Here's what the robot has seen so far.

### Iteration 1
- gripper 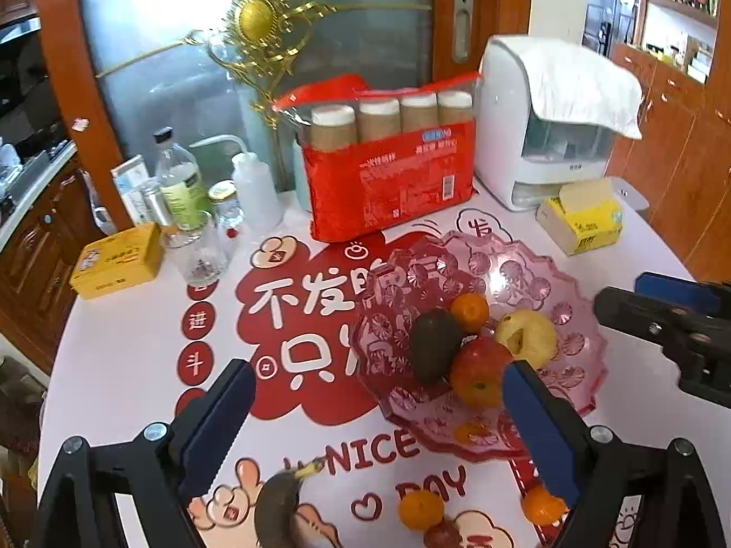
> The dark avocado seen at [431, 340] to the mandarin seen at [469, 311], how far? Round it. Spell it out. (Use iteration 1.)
seven centimetres

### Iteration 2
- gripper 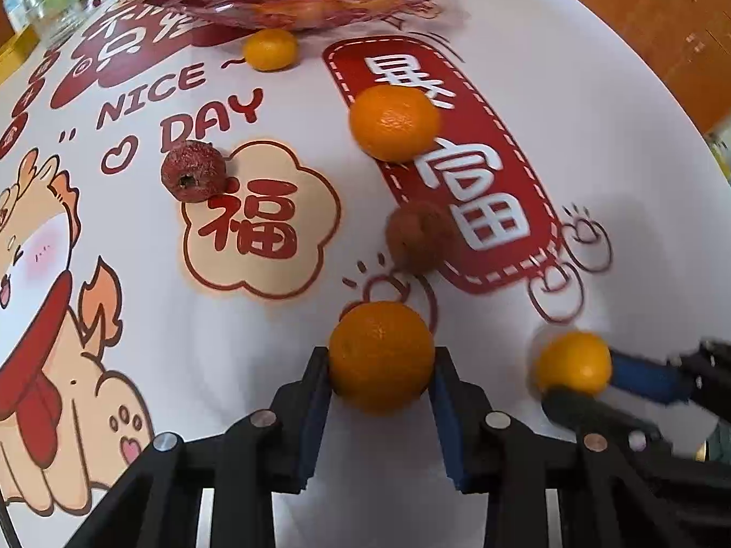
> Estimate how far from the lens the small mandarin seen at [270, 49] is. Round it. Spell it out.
seventeen centimetres
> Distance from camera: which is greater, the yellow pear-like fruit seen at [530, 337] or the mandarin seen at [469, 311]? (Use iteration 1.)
the mandarin
